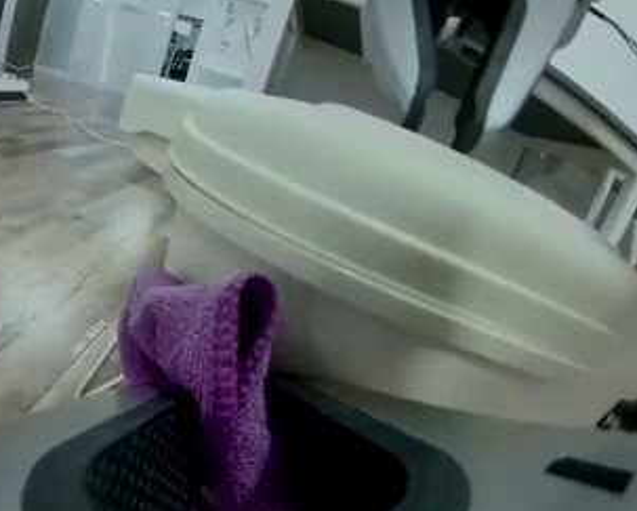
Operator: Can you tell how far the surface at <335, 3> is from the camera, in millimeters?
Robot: 703 mm
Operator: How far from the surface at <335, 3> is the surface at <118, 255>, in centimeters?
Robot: 83.5 cm
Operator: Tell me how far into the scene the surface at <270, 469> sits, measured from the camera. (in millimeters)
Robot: 90 mm
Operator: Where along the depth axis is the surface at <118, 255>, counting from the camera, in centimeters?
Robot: 59.4 cm
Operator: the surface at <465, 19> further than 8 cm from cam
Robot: yes
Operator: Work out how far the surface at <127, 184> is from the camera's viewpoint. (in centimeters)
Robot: 91.2 cm
